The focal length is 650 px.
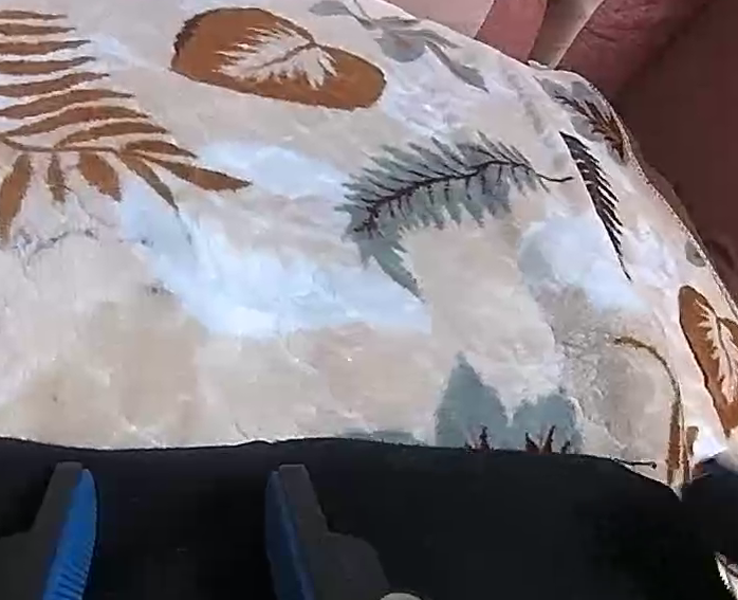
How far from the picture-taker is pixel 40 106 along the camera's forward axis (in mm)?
207

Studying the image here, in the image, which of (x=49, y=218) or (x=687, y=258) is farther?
(x=687, y=258)

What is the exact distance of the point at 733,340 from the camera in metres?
0.459

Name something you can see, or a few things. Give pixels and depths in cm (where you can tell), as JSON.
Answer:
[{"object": "leaf-patterned blanket", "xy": [0, 282], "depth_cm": 14.9}, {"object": "black pants", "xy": [478, 525]}]

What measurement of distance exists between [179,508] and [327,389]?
0.078 m

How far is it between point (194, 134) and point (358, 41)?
0.231m

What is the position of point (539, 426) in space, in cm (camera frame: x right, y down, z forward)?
(6.8, 4.7, 24.5)

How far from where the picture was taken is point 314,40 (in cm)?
39.8

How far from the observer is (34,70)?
0.222 metres

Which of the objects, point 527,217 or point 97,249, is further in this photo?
point 527,217

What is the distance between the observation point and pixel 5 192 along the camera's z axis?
6.71 inches

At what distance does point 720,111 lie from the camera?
66.7 cm

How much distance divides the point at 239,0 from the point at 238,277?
0.271 metres

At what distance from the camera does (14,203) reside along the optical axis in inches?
6.63

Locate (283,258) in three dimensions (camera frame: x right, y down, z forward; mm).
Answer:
(-29, -14, 219)

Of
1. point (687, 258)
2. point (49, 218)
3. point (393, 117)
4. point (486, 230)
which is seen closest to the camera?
point (49, 218)

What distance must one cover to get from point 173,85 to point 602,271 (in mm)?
221

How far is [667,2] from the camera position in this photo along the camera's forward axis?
0.684m
